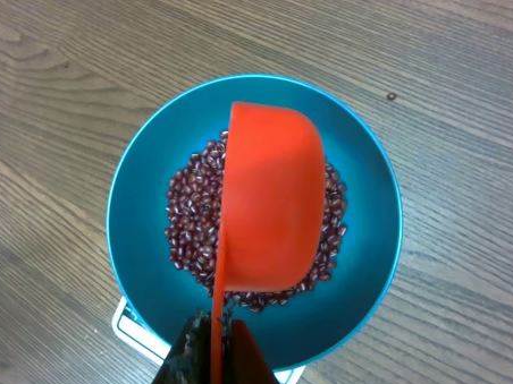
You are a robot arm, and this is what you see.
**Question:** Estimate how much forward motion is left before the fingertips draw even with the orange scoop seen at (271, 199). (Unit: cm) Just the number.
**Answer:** 1.6

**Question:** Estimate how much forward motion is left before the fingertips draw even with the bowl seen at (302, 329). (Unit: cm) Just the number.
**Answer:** 10.1

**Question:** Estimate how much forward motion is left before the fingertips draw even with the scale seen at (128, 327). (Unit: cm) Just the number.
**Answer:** 16.2

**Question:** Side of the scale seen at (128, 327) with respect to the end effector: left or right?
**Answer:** left

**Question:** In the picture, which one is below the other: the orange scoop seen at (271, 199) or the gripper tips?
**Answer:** the gripper tips

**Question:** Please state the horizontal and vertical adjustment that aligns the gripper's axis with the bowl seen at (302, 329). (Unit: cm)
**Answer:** right: 4.7; down: 9.3

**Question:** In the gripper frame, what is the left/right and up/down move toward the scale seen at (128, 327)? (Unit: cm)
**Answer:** left: 8.1; down: 15.1

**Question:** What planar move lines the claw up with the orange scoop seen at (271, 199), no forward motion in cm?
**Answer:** right: 1.2; up: 3.2

